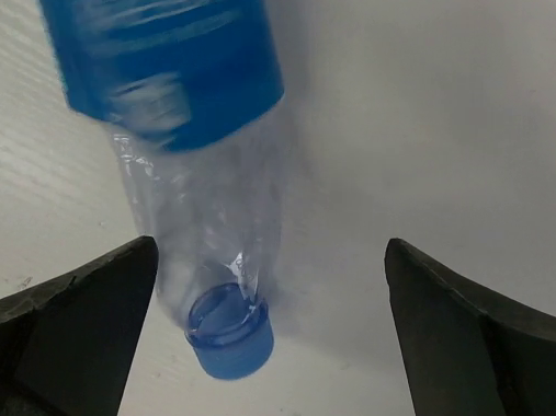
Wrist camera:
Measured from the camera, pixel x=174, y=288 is 17.1 cm away.
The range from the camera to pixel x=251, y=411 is 21.7 cm.
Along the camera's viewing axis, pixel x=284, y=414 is 21.9 cm out.
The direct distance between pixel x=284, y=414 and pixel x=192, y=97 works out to 17.3 cm.
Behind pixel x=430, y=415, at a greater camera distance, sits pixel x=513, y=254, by 7.9 cm.
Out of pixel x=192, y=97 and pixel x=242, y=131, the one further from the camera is pixel x=242, y=131.
